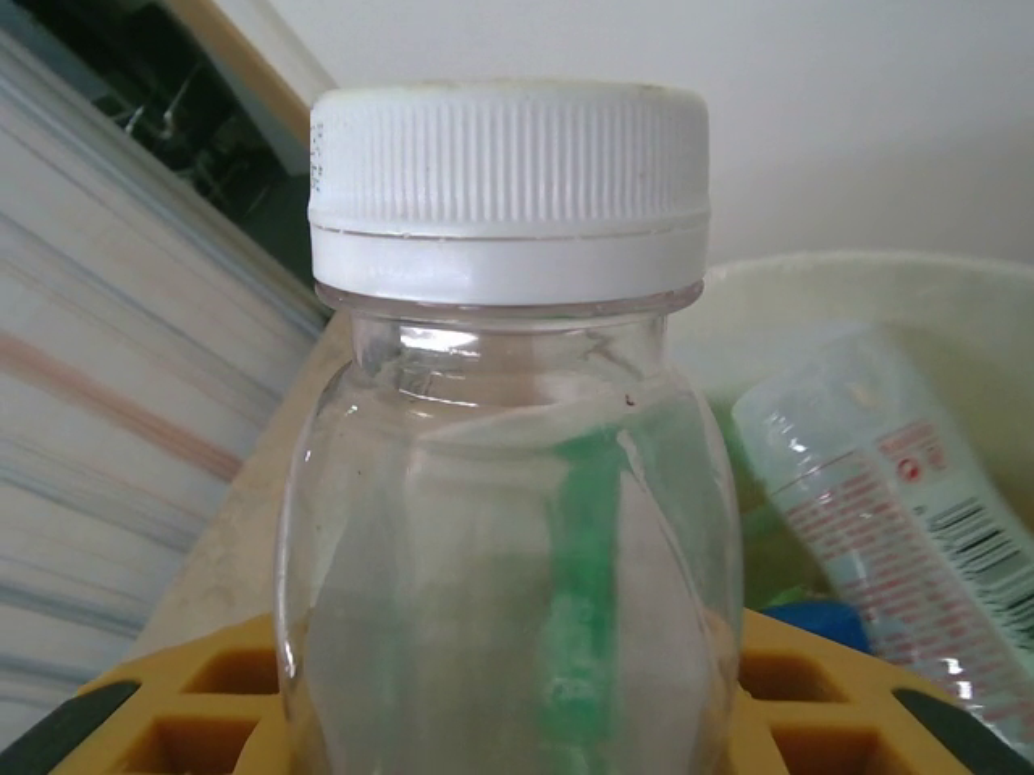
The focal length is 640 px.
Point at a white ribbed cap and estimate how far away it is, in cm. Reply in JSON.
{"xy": [509, 170], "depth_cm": 5.7}
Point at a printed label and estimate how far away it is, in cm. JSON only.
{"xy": [905, 501], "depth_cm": 16.2}
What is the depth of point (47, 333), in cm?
70.2
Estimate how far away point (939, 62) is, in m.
0.333
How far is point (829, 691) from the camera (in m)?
0.064
